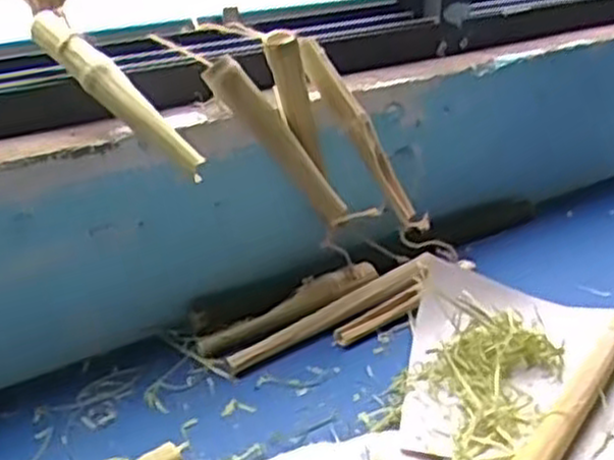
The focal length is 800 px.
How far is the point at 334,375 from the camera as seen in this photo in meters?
0.652

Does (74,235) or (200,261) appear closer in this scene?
(74,235)

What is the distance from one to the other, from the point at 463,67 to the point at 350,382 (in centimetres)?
35.0

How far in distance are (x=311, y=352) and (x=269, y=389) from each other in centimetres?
5.8

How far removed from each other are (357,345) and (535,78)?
36.9 centimetres

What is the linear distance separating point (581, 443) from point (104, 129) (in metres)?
0.428

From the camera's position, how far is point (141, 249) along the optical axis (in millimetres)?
671

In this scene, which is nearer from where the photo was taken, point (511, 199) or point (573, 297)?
point (573, 297)

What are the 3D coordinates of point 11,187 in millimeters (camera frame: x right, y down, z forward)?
(-213, -31, 585)

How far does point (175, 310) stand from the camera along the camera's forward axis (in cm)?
70.6

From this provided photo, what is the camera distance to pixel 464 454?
1.831 feet

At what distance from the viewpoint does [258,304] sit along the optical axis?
27.77 inches

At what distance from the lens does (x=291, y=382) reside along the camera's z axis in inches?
25.35

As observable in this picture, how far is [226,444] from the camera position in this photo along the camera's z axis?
57.7 cm

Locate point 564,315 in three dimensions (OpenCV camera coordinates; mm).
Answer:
(230, 77, 704)

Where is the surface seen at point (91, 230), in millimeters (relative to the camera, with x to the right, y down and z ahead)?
(-171, 0, 640)

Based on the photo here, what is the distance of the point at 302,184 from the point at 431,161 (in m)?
0.186

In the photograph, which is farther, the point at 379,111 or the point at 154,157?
the point at 379,111

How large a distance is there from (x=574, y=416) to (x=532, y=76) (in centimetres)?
40.8

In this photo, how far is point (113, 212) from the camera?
0.645 m

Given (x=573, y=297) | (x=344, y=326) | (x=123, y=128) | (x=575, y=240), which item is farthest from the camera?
(x=575, y=240)

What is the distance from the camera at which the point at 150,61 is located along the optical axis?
694 mm

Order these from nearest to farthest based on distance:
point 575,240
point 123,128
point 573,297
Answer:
1. point 123,128
2. point 573,297
3. point 575,240
